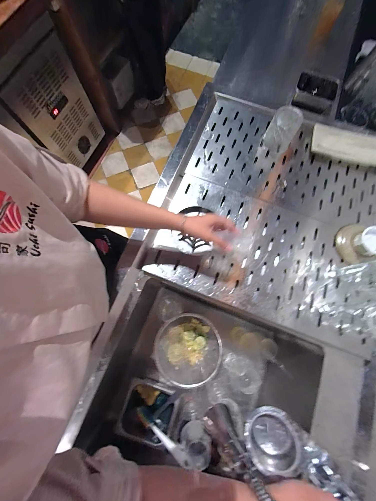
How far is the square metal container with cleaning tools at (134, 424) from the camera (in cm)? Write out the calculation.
Opposite edges: (159, 383), (138, 442)
Physical size: about 21.4 cm
Size in the image = sqrt((159 - 138)^2 + (442 - 383)^2) = 63 px
Focal length: about 190 px
Depth = focal length * physical size / size in the image = 190 * 21.4 / 63 = 64.5 cm
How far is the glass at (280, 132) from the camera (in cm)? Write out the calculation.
Opposite edges: (293, 106), (270, 152)
Physical size: about 15.7 cm
Size in the image = sqrt((293 - 270)^2 + (152 - 106)^2) = 51 px
Depth = focal length * physical size / size in the image = 190 * 15.7 / 51 = 58.5 cm
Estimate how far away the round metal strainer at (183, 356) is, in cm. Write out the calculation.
Opposite edges: (187, 313), (187, 389)
Physical size: about 28.6 cm
Size in the image = 389 - 313 = 76 px
Depth = focal length * physical size / size in the image = 190 * 28.6 / 76 = 71.5 cm
